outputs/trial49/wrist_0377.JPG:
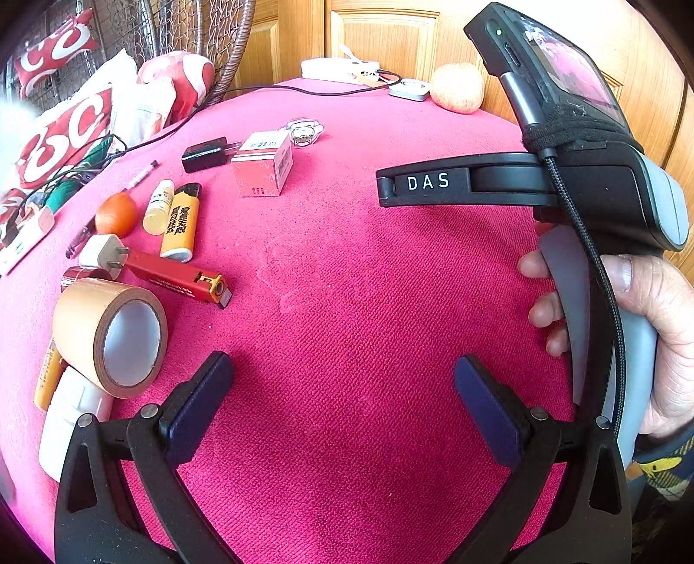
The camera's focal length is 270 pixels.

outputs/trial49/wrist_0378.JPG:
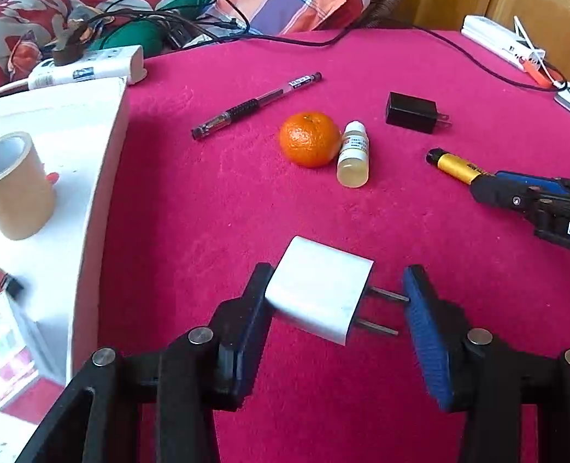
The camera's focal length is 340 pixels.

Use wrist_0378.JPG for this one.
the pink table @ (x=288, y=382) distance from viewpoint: 14.1 centimetres.
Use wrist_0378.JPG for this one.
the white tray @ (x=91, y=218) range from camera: 14.4 centimetres.
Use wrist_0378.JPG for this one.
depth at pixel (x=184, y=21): 43.5 centimetres.
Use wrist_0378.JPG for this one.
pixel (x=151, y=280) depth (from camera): 16.7 centimetres.
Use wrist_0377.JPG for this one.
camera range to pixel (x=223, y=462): 8.5 centimetres.
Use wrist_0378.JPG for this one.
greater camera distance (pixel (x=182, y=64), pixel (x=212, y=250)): Pixel (x=182, y=64).
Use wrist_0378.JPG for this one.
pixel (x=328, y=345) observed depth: 15.2 centimetres.
